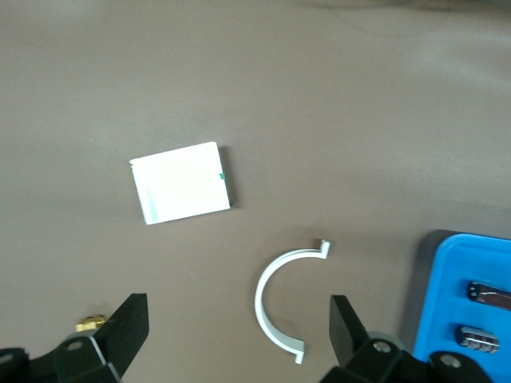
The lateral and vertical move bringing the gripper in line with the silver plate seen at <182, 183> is 3.9 inches to the left and 2.1 inches up.
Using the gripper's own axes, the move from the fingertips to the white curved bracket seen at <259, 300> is 0.5 inches to the right, 5.0 inches down and 11.9 inches forward.
